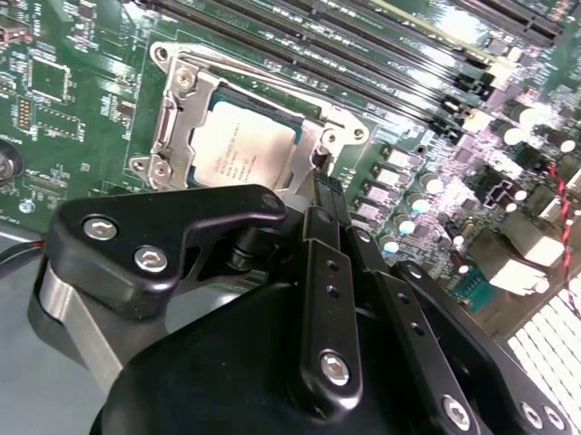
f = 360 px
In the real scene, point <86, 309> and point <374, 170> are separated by 14 cm, point to point.
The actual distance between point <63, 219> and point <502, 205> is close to 19 cm.
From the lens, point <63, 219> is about 7 cm away.
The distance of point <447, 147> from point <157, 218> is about 14 cm.
